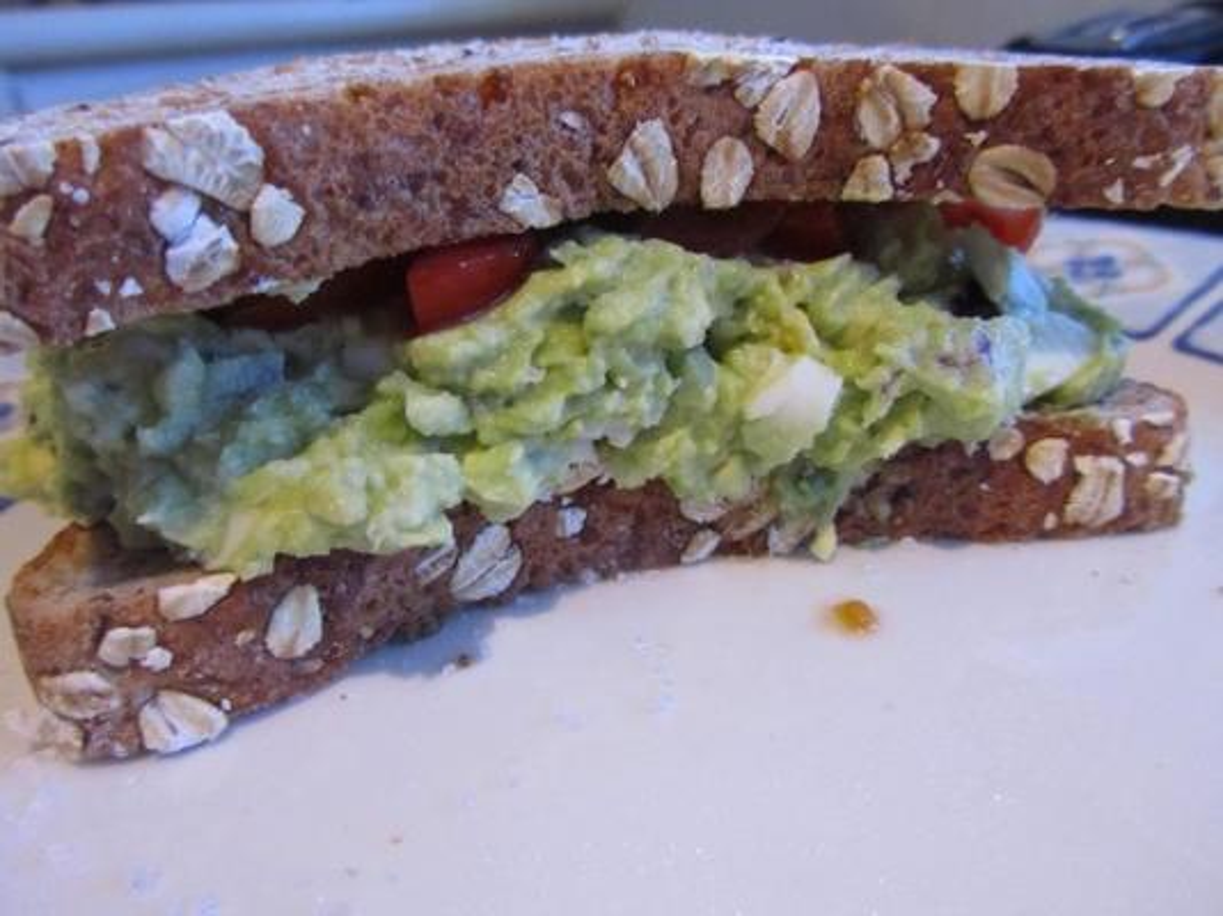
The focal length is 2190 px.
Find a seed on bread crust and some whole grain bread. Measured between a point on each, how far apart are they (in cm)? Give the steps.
Seed on bread crust: at (207, 156), depth ≈ 18.9 cm
Whole grain bread: at (358, 603), depth ≈ 20.7 cm
Gap across the image ≈ 4.1 cm
Depth gap = 20.7 − 18.9 = 1.8 cm
Distance = √(gap across the image² + depth gap²) = √(4.1² + 1.8²) = 4.5 cm
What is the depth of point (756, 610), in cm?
21.6
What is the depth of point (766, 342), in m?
0.212
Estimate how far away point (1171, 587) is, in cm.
21.8
